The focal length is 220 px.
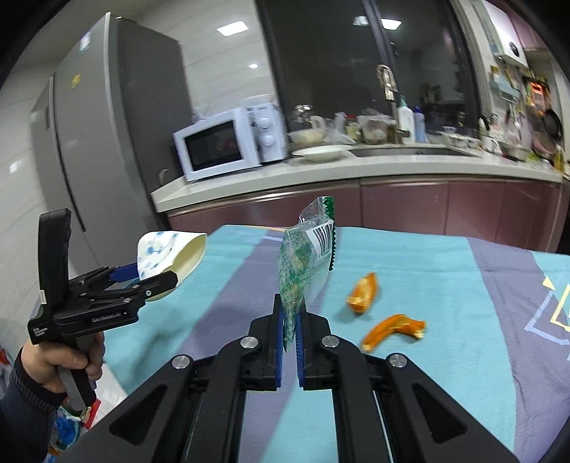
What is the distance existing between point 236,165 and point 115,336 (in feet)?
2.344

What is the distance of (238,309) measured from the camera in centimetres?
30.2

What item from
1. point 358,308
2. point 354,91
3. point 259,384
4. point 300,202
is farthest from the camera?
point 354,91

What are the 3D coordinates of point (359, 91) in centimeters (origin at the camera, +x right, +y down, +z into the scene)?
(44.1, -91.6, 100.7)

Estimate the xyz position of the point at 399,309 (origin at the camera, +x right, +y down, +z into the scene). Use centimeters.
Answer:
(14.4, 8.1, 24.2)

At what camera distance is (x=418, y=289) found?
26.0 centimetres

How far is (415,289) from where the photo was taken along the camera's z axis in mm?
260

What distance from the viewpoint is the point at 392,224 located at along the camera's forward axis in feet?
2.230

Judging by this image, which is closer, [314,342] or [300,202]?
[314,342]

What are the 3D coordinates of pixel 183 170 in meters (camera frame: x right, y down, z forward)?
(-0.505, -0.369, 0.948)

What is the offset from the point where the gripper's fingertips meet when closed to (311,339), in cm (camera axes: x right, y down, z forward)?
(0.9, 0.0, -5.0)

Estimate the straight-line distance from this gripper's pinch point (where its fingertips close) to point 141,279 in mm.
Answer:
169

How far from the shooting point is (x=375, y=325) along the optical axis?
0.232 metres

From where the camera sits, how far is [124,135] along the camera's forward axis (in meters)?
0.561

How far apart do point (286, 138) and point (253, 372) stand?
968 millimetres

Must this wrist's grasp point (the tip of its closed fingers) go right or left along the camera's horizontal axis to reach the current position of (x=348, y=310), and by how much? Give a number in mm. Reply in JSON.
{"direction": "right", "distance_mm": 79}

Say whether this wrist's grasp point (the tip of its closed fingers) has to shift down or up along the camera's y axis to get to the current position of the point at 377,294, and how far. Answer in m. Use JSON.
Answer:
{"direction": "down", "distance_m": 0.030}

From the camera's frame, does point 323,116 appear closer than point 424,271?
No

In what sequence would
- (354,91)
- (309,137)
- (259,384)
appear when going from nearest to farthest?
(259,384), (309,137), (354,91)

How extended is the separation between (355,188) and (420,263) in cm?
39.3

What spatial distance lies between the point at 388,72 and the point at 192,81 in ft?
3.493

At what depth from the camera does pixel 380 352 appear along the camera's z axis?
0.200m

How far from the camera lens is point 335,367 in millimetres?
65

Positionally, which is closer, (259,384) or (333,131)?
(259,384)

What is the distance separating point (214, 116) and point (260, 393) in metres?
0.871

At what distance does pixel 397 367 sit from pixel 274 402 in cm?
17.3

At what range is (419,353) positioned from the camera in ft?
0.599
